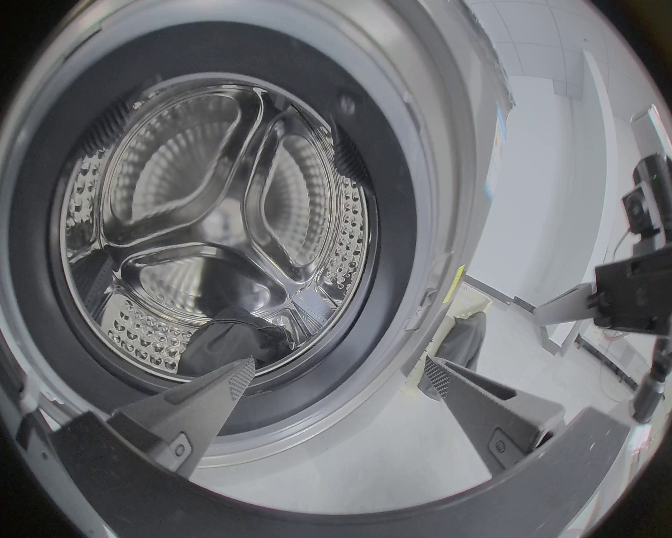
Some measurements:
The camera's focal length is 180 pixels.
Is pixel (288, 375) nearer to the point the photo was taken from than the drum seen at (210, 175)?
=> Yes.
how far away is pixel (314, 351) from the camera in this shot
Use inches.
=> 9.3 in.
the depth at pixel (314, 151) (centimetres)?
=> 34.8 cm.
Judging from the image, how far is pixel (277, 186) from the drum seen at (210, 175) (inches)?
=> 5.2 in.
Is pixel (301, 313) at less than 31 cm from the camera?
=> No.
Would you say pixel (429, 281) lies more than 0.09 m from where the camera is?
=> Yes.
